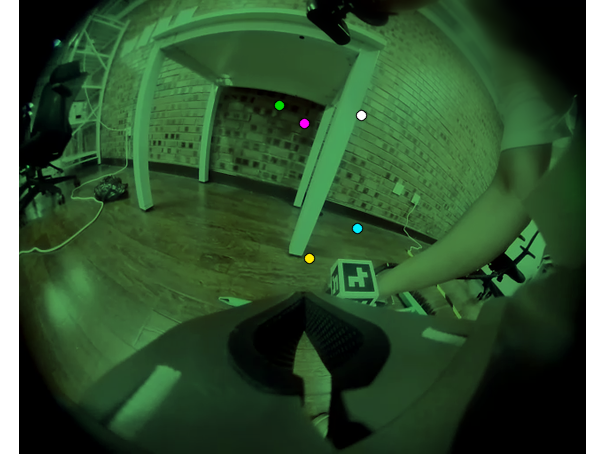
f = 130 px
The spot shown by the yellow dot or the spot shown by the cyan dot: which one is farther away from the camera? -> the spot shown by the cyan dot
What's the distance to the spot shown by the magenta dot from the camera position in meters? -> 0.742 m
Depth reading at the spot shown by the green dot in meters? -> 0.672 m
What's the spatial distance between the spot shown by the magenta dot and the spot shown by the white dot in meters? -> 0.398 m
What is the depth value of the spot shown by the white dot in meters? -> 0.713 m
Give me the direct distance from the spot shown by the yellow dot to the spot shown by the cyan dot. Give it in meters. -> 0.600 m
